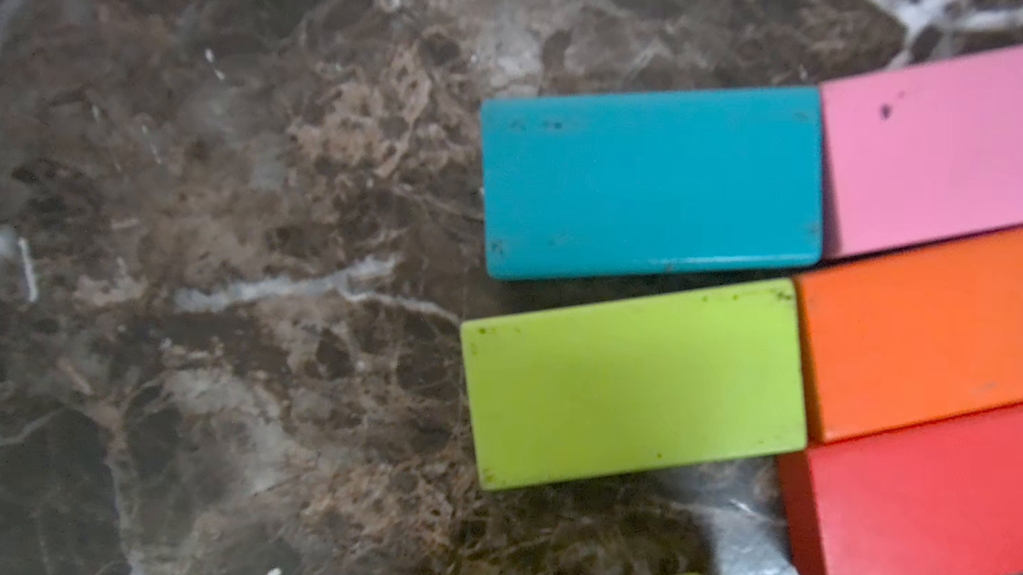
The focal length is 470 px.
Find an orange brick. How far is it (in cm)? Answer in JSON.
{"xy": [1003, 318], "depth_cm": 8.3}
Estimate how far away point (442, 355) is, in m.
0.10
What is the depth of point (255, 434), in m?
0.10
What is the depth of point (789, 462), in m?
0.09
